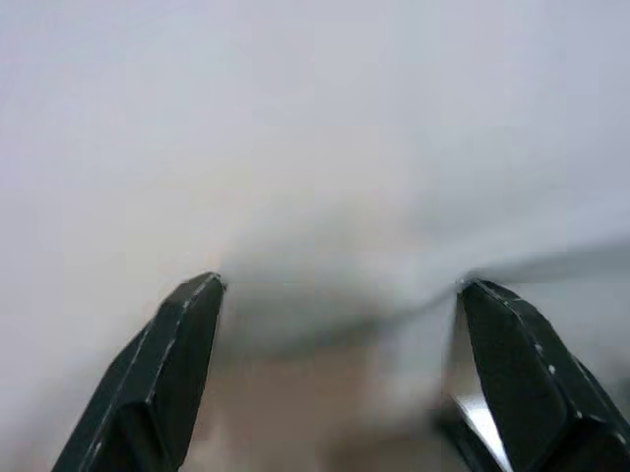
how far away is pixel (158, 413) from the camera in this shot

68 millimetres

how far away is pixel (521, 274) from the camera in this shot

101 millimetres

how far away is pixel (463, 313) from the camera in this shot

105 millimetres

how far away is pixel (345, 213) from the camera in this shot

97 millimetres

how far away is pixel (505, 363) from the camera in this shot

83 millimetres

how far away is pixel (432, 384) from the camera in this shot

113 millimetres

